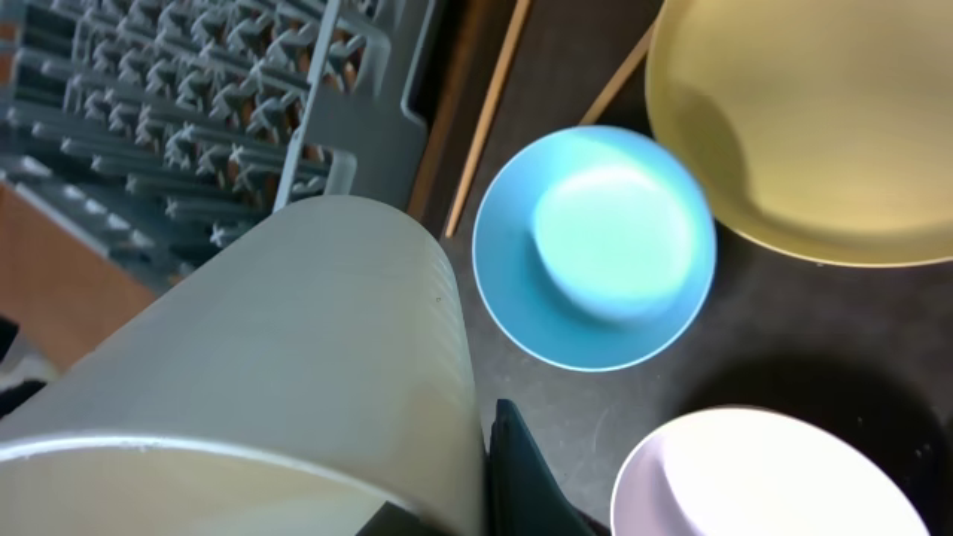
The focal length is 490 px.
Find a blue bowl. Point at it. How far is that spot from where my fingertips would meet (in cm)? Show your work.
Where the fingertips would meet: at (471, 443), depth ≈ 9.5 cm
Blue bowl: at (593, 231), depth ≈ 27.6 cm
Ahead = object depth - fingertip depth = 27.6 - 9.5 = 18.1 cm
Right of the fingertips ≈ 6.9 cm
Down from the fingertips ≈ -5.4 cm
Total distance = sqrt(ahead^2 + right^2 + down^2) = sqrt(18.1^2 + 6.9^2 + (-5.4)^2) = 20.1 cm
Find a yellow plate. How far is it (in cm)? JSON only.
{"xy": [798, 84], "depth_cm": 23.0}
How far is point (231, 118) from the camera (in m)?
0.41
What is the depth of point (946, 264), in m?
0.21
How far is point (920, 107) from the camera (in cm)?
20.9
